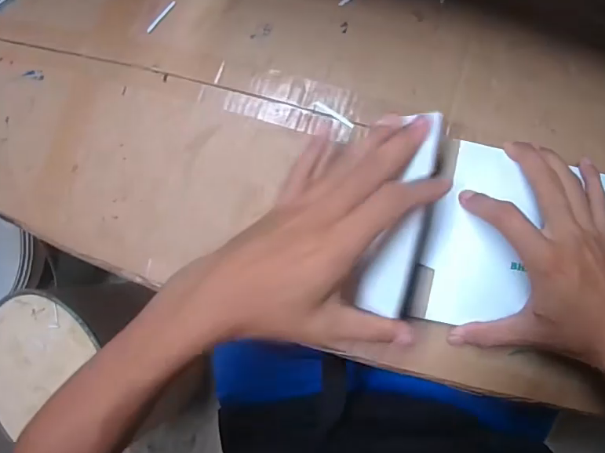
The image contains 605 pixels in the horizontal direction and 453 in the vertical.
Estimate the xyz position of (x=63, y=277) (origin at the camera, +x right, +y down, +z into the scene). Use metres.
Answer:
(-0.601, 0.128, 1.095)

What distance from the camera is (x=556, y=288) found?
0.290 m

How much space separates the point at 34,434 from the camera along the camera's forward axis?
31.2cm

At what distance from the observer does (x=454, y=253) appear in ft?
1.153

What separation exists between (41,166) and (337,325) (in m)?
0.344

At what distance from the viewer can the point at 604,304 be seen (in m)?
0.278

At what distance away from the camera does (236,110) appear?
0.394 m

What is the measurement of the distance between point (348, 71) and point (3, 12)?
1.463 feet

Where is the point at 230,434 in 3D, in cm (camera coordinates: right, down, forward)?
(-9.3, 24.5, 53.3)

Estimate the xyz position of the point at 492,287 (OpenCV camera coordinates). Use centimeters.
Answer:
(14.3, 4.7, 34.5)

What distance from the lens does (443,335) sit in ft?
1.167

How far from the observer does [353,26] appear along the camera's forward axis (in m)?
0.387

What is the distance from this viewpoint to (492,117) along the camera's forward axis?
365mm

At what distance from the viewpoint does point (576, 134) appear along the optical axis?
0.353 metres
